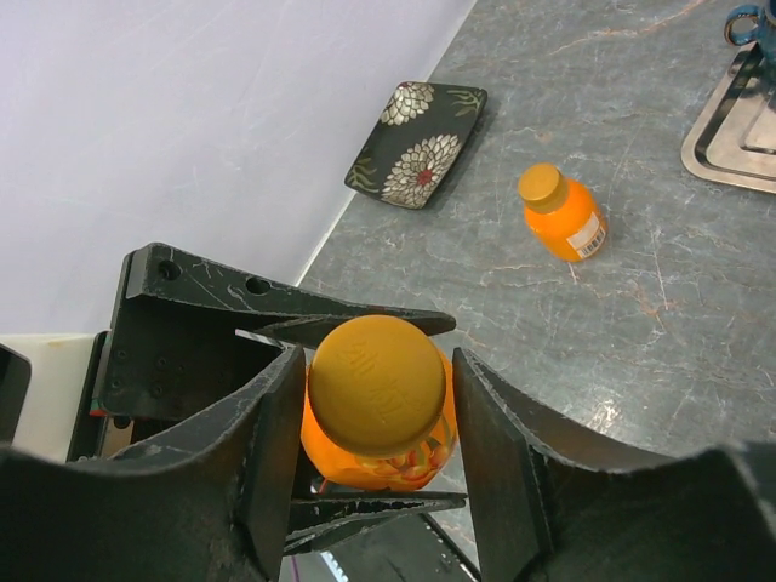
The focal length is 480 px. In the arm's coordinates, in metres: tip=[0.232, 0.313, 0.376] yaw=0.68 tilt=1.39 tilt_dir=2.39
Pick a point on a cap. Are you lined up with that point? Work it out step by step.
Cap: at (376, 381)
Going straight down, the gripper lands at: (379, 358)
Offset right in the picture ~ 0.006 m
Offset up in the picture ~ -0.011 m
Picture right, in the arm's axes = (cos(yaw), sin(yaw)) = (cos(0.68), sin(0.68)) = (0.778, 0.629)
Picture up, in the arm's axes = (-sin(yaw), cos(yaw)) = (-0.629, 0.778)
Move = offset right * picture right + offset up * picture up = 0.006 * (0.778, 0.629) + (-0.011) * (-0.629, 0.778) = (0.012, -0.005) m
Goal = tip + move = (0.232, 0.313) + (0.012, -0.005) = (0.244, 0.308) m
Length of the move = sqrt(0.012**2 + (-0.005)**2) = 0.013 m
Lined up (within 0.02 m)? 0.013 < 0.02, so yes
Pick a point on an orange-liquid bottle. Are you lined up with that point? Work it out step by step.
Orange-liquid bottle: at (564, 217)
Going straight down, the gripper lands at: (379, 358)
Offset right in the picture ~ 0.007 m
Offset up in the picture ~ 0.210 m
Picture right, in the arm's axes = (cos(yaw), sin(yaw)) = (cos(0.68), sin(0.68)) = (0.778, 0.629)
Picture up, in the arm's axes = (-sin(yaw), cos(yaw)) = (-0.629, 0.778)
Move = offset right * picture right + offset up * picture up = 0.007 * (0.778, 0.629) + 0.210 * (-0.629, 0.778) = (-0.127, 0.168) m
Goal = tip + move = (0.232, 0.313) + (-0.127, 0.168) = (0.105, 0.481) m
Length of the move = sqrt((-0.127)**2 + 0.168**2) = 0.211 m
Lined up (within 0.02 m)? 0.211 >= 0.02, so no
